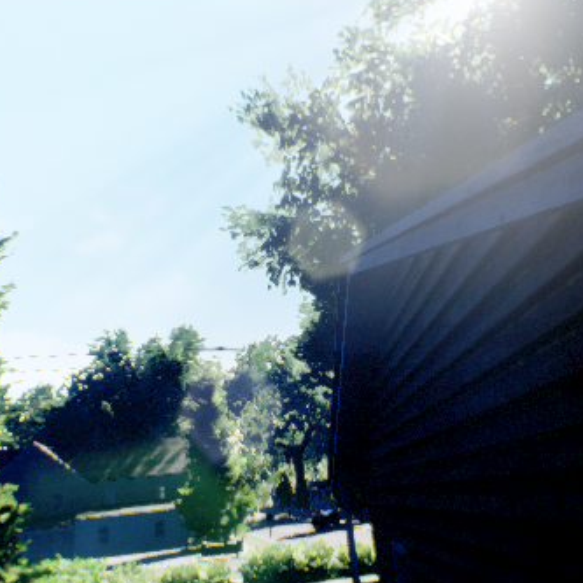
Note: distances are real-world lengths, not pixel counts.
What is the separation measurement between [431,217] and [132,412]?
232 ft

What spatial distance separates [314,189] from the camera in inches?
1029

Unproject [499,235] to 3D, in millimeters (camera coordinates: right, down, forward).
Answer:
(1261, -334, 3418)

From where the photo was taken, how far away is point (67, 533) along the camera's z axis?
5431 cm

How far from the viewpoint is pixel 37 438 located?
72.4 meters

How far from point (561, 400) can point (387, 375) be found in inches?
172

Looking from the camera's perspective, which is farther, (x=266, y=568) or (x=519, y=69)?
(x=266, y=568)

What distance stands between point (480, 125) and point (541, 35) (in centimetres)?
336

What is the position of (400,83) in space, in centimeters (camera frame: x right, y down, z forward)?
(474, -905, 2487)

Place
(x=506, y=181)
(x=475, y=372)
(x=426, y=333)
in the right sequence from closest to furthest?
(x=506, y=181)
(x=475, y=372)
(x=426, y=333)

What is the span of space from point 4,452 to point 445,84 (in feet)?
193

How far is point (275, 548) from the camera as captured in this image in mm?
23475

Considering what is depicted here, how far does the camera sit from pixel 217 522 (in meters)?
47.4

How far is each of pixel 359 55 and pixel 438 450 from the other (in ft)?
74.7

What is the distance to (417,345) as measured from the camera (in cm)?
556

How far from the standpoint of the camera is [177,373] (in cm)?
7365

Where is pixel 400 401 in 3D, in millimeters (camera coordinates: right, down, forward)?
(1284, 1311, 6584)

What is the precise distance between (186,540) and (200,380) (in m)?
15.1

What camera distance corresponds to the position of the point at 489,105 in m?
22.1

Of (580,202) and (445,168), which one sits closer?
(580,202)

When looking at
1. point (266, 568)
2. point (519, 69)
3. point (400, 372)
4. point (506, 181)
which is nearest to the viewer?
point (506, 181)

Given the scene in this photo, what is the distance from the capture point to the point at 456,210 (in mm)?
2609

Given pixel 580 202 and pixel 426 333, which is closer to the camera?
pixel 580 202
